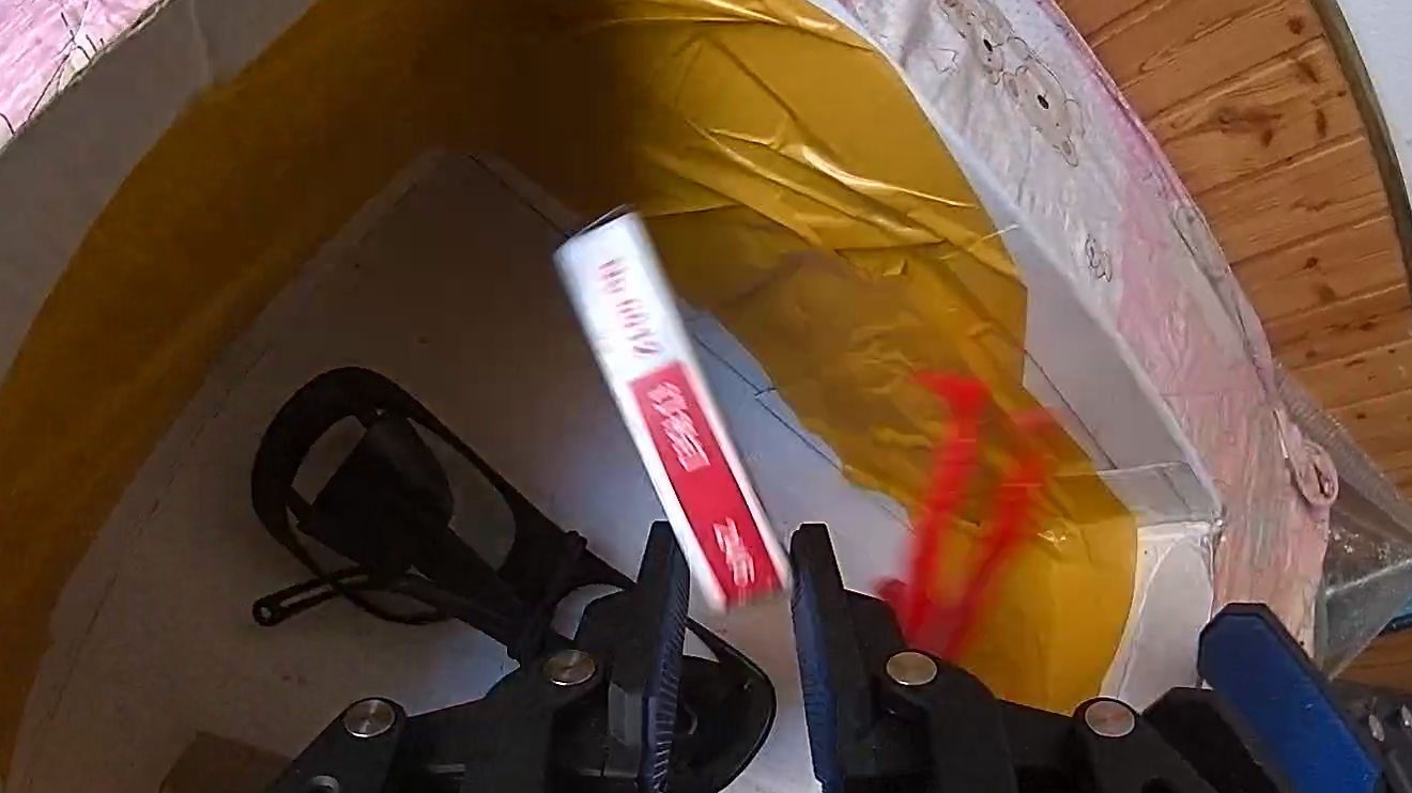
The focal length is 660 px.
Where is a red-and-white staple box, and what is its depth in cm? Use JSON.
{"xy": [673, 419], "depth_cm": 9.5}
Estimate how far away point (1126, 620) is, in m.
0.15
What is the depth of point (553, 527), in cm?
16.1
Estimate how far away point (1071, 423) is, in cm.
14.7
